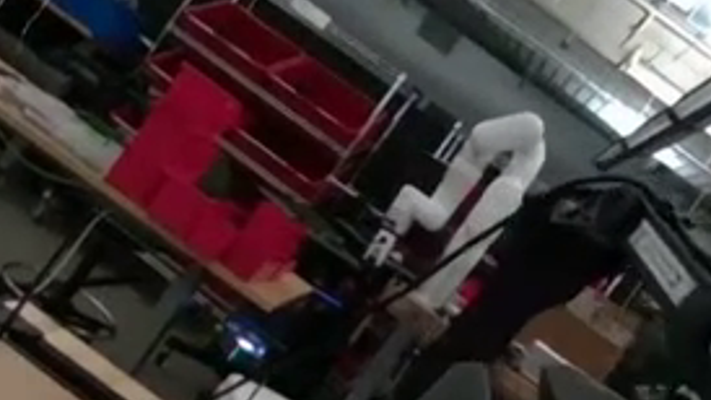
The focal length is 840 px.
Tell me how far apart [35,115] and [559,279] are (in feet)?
6.63

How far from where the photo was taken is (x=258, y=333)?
135.64 inches

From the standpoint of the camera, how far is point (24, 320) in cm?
88.1

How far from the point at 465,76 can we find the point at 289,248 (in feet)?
8.35

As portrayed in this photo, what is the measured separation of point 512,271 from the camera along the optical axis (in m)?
0.68

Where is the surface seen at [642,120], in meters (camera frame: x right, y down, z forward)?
(1.548, -0.427, 4.436)

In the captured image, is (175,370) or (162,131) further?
(175,370)

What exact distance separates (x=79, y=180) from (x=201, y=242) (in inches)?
14.42

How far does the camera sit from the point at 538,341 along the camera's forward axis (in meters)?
2.35

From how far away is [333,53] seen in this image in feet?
15.19

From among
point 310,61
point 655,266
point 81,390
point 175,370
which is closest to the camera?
point 655,266

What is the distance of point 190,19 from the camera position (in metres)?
4.36

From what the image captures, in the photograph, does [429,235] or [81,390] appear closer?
[81,390]

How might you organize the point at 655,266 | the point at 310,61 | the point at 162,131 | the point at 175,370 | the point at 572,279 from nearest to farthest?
the point at 655,266 < the point at 572,279 < the point at 162,131 < the point at 175,370 < the point at 310,61

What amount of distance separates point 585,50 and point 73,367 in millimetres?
3988

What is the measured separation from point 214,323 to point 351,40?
1.82 m

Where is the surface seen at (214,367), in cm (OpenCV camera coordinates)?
(-58.7, 70.9, 358.1)

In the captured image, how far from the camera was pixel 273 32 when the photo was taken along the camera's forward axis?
446.1 cm

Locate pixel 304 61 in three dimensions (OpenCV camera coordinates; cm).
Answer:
(-24.2, -69.5, 437.1)

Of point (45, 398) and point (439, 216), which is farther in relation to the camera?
point (439, 216)

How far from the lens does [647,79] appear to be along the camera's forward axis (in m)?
4.31

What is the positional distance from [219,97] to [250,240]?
1.267ft

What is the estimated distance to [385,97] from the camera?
4515 mm
